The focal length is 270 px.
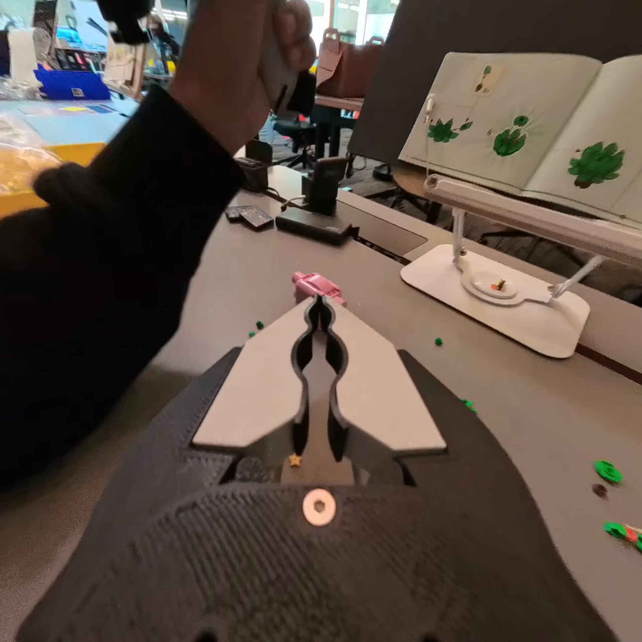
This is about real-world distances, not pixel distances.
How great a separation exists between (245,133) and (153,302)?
0.467 feet

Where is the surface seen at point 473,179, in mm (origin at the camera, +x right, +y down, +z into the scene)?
(156, -145, 276)

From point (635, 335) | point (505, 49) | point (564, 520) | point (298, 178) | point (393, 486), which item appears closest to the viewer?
point (393, 486)

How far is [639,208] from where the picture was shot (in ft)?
0.689

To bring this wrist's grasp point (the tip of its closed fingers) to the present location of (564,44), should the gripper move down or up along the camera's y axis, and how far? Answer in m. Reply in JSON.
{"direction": "up", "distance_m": 0.217}

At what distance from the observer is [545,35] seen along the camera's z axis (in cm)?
23.1

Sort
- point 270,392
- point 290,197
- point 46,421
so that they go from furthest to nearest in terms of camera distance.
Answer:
point 290,197, point 46,421, point 270,392

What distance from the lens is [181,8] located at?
422.6 cm

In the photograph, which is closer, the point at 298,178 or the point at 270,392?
the point at 270,392

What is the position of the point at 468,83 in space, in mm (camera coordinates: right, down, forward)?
(148, -237, 269)

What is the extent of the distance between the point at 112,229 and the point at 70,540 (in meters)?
0.195

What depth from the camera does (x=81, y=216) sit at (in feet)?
0.512

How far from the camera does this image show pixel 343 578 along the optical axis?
42 mm

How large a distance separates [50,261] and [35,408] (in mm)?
88

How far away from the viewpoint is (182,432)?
0.219 ft

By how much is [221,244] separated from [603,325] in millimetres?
556

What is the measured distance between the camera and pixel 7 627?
0.142 m

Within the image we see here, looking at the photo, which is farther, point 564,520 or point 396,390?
point 564,520

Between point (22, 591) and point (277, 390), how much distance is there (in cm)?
21.7

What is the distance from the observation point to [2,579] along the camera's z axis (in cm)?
15.4

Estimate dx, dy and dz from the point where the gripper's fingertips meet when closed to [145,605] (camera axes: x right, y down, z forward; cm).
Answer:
(-2.5, 5.6, -11.4)

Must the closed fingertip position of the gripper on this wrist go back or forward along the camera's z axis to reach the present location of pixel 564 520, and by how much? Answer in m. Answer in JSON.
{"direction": "forward", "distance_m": 0.040}

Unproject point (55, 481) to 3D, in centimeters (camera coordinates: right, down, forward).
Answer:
(-18.8, 11.4, 19.1)

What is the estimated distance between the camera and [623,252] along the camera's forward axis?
217 millimetres

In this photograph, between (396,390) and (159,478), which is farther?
(396,390)

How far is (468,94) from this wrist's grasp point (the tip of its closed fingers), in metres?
0.285

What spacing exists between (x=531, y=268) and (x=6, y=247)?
60.2cm
